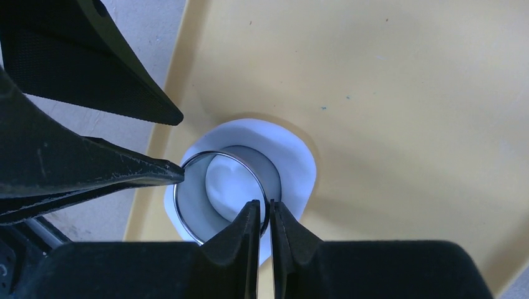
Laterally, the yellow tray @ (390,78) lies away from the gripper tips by seven centimetres to the right.
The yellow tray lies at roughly fourteen centimetres from the camera.
